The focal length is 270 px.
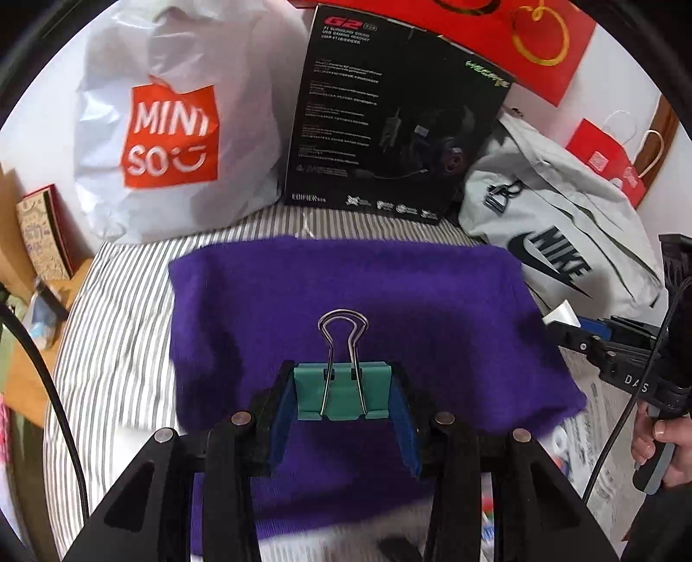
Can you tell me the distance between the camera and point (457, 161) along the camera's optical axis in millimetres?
256

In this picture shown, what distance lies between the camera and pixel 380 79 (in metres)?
0.178

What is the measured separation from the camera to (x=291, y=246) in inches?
8.43

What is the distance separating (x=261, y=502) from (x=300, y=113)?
0.314 m

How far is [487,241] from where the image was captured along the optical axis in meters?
0.323

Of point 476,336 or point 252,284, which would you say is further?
point 476,336

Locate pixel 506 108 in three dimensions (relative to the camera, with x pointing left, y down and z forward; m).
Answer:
(-0.212, -0.248, 0.225)

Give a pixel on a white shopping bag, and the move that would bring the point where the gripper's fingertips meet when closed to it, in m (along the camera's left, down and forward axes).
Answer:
(173, 129), offset (0.115, -0.151, -0.005)

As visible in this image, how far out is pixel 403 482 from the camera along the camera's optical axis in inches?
5.94

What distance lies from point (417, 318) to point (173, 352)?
201 mm

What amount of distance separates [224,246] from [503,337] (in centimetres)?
28.5

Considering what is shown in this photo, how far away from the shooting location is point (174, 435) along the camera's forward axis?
0.202ft

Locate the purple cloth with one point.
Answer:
(389, 302)

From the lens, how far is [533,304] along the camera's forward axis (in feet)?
0.800

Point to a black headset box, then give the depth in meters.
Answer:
(389,116), 0.212 meters

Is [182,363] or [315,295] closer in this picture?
[182,363]

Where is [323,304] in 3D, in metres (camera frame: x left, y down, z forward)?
(0.015, 0.004, 0.222)

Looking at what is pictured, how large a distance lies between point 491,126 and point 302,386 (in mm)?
312

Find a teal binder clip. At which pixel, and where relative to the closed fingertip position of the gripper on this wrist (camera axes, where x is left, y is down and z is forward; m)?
[344, 391], offset (-0.001, 0.005, -0.022)

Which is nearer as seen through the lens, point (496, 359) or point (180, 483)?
point (180, 483)

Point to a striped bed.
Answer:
(113, 311)

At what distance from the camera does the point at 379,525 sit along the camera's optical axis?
133mm
